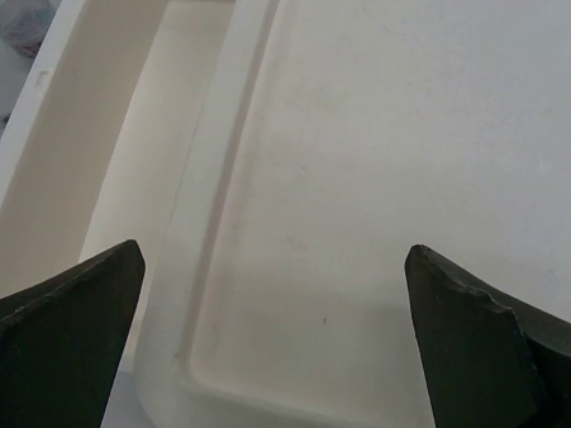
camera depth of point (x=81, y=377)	4.4 in
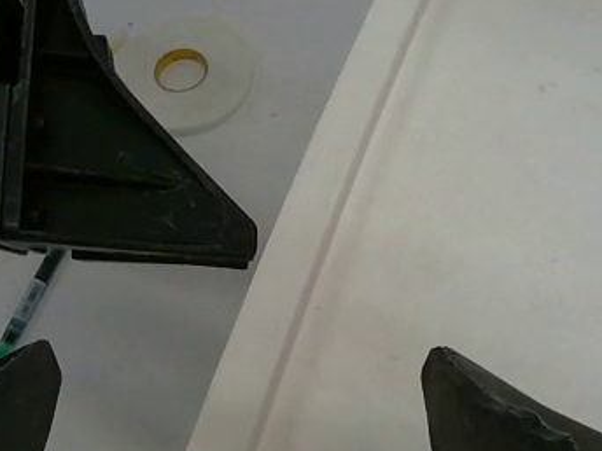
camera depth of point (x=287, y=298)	7.3 in
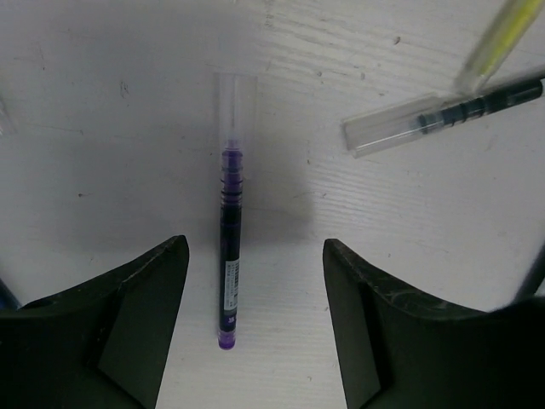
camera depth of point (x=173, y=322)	5.1 in
